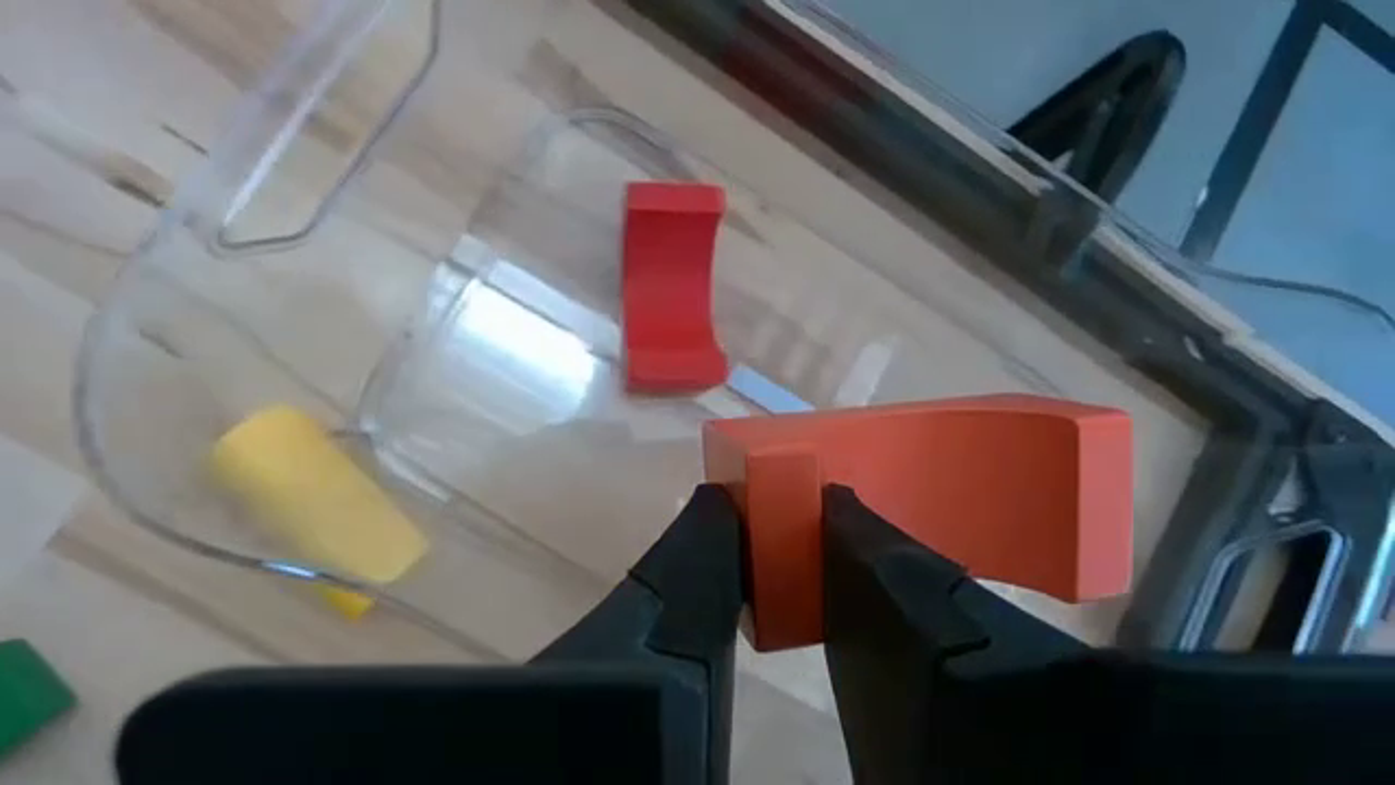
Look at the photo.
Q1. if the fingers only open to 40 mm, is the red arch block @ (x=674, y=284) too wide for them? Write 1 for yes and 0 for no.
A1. 0

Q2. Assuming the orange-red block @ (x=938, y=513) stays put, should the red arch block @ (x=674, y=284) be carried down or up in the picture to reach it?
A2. Down.

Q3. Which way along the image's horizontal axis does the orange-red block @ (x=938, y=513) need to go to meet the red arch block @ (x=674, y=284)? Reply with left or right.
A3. Left.

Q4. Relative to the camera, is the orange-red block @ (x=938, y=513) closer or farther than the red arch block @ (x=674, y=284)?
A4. Closer.

